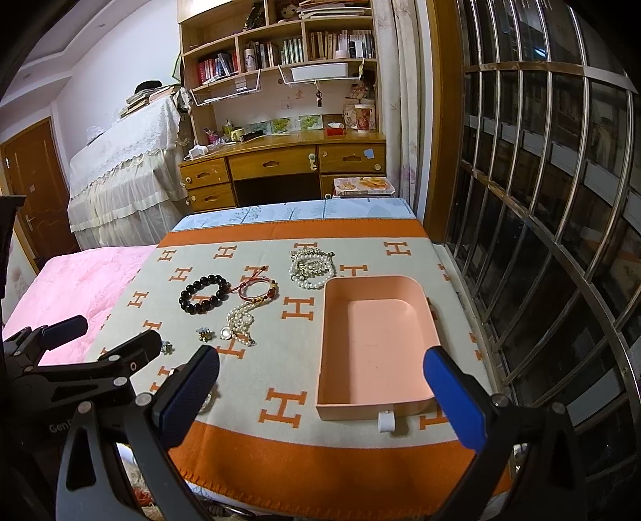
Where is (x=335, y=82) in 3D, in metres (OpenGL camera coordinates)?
(0.088, 1.257, -1.222)

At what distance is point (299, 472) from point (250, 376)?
131 mm

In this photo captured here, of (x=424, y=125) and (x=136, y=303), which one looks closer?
(x=136, y=303)

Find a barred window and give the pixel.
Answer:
(541, 200)

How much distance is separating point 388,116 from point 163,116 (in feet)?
4.351

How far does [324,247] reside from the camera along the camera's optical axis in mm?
465

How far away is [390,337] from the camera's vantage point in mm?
296

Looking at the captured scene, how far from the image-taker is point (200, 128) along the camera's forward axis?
4.182 feet

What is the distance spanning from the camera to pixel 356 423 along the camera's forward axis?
8.66 inches

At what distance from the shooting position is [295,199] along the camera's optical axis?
1.439 metres

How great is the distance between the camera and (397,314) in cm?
32.3

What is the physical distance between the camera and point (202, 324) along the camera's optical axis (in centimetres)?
34.1

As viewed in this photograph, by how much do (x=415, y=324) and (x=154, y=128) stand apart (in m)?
1.728

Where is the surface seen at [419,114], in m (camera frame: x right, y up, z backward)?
(0.438, 0.726, -0.860)

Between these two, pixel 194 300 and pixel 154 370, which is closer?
pixel 154 370

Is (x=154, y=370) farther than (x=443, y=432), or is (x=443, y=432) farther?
(x=154, y=370)

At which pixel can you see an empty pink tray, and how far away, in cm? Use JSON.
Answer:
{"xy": [377, 341], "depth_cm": 29.4}

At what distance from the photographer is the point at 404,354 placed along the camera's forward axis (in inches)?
10.85

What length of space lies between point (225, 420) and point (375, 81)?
1604 mm
